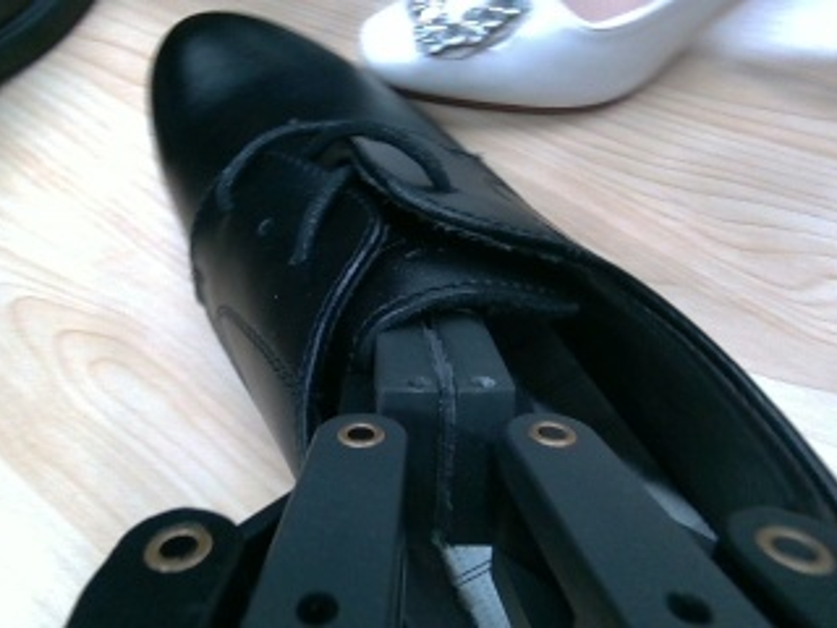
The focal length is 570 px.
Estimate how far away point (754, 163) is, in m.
0.198
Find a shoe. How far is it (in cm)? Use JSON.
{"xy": [516, 56], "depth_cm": 19.8}
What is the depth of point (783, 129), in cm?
20.1
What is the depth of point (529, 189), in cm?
21.0
